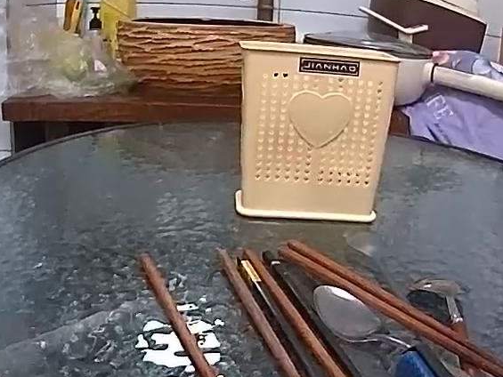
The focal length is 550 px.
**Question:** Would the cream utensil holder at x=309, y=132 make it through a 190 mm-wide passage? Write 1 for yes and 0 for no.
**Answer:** 1

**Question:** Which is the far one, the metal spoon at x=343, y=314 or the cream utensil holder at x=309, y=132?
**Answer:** cream utensil holder

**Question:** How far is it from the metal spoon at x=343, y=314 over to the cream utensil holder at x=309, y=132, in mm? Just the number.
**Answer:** 193

